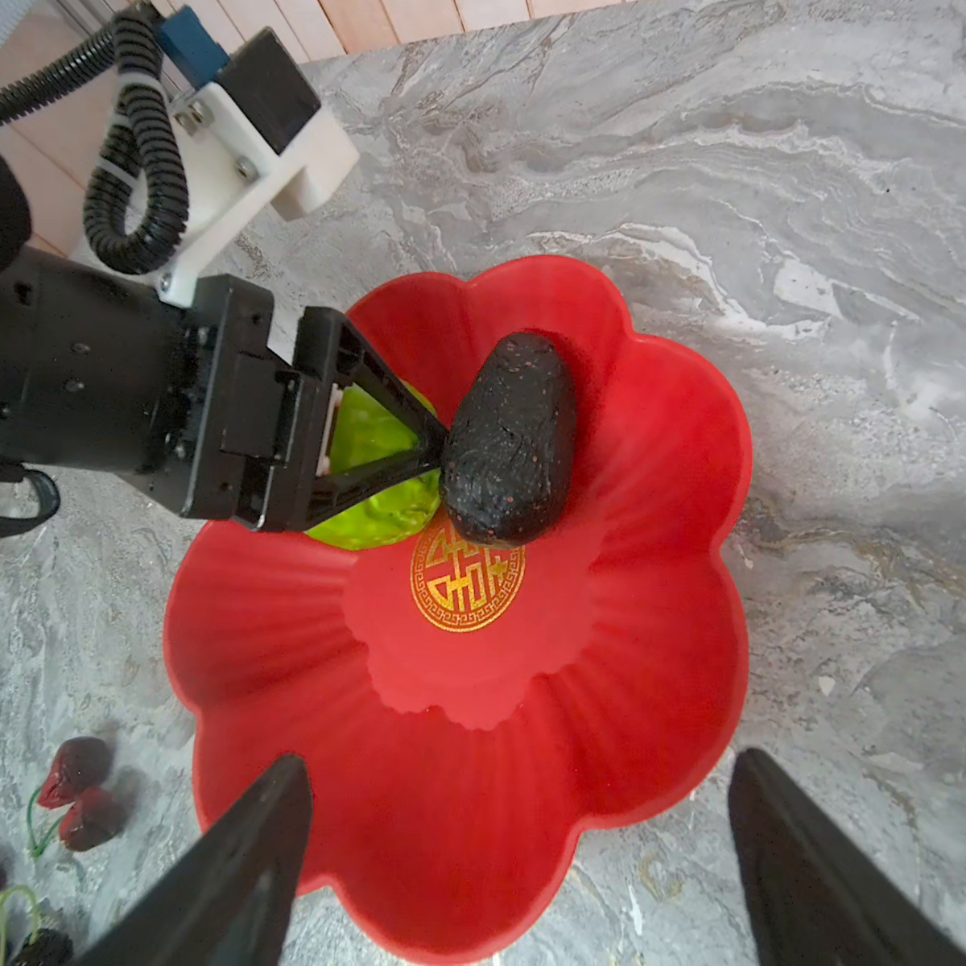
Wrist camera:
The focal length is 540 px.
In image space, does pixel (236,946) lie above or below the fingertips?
Below
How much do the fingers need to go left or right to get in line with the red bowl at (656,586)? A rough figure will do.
6 centimetres to the right
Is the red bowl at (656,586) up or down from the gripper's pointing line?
Down
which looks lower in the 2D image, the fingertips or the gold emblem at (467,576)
The fingertips
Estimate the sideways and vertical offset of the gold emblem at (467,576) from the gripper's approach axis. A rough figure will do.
2 centimetres to the left, 7 centimetres down
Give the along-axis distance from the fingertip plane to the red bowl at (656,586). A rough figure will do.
Approximately 10 centimetres
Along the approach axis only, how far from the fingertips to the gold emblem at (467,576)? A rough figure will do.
Approximately 14 centimetres
